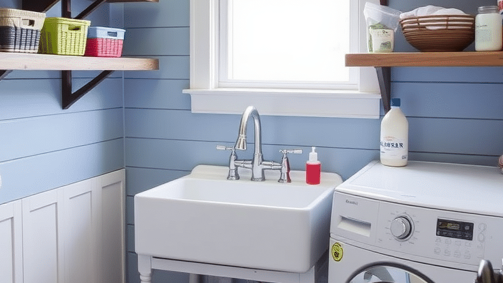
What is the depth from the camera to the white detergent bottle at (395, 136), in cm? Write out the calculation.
Opposite edges: (394, 98), (393, 166)
Real size across the line of sight ~ 25.7 cm
Size in the image = sqrt((394 - 393)**2 + (166 - 98)**2) = 68 px
Focal length ~ 680 px
Depth = focal length * real size / size in the image = 680 * 25.7 / 68 = 257.0 cm
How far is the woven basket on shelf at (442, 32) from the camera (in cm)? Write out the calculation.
Opposite edges: (402, 31), (474, 28)
Real size across the line of sight ~ 25.0 cm
Size in the image = sqrt((474 - 402)**2 + (31 - 28)**2) = 72 px
Depth = focal length * real size / size in the image = 680 * 25.0 / 72 = 236.1 cm
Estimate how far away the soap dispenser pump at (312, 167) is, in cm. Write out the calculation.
Opposite edges: (314, 146), (312, 184)
Real size across the line of sight ~ 15.1 cm
Size in the image = sqrt((314 - 312)**2 + (184 - 146)**2) = 38 px
Depth = focal length * real size / size in the image = 680 * 15.1 / 38 = 270.2 cm
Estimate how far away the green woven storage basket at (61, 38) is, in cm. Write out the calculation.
Opposite edges: (40, 36), (87, 36)
Real size across the line of sight ~ 15.7 cm
Size in the image = 87 - 40 = 47 px
Depth = focal length * real size / size in the image = 680 * 15.7 / 47 = 227.1 cm
